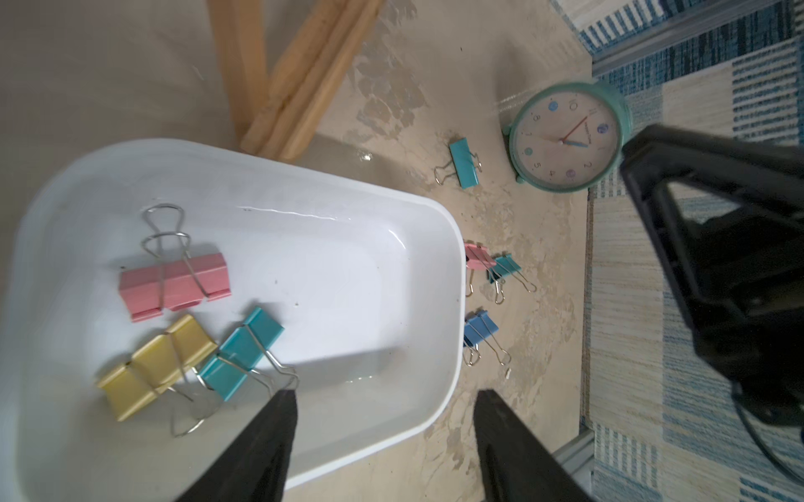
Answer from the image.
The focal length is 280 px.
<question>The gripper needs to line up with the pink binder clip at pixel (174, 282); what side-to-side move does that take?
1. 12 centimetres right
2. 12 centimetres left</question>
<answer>2</answer>
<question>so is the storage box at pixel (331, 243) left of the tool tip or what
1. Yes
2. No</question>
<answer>1</answer>
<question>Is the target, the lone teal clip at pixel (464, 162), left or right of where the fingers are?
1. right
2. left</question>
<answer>1</answer>
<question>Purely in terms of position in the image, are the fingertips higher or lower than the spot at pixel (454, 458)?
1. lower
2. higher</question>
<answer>2</answer>
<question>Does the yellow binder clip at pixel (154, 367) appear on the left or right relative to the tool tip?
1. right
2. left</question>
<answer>2</answer>
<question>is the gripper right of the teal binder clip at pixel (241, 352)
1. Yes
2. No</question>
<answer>1</answer>
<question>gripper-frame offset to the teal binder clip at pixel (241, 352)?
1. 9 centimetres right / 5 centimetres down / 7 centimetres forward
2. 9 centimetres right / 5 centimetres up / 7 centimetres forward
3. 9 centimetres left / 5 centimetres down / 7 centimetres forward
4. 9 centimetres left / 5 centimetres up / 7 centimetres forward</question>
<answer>3</answer>
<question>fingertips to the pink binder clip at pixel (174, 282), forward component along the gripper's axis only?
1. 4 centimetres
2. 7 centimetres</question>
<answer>2</answer>
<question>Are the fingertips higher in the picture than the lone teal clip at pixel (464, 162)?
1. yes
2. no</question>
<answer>2</answer>
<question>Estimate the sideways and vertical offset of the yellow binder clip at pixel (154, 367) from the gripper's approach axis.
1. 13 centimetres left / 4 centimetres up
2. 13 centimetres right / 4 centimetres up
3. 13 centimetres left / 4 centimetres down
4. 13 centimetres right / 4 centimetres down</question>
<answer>3</answer>
